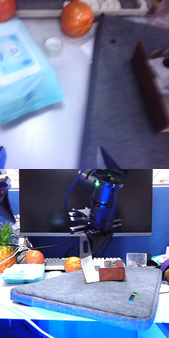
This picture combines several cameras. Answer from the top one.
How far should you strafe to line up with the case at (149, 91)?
Looks like 15.4 cm right.

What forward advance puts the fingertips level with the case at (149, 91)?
Roughly 17.9 cm.

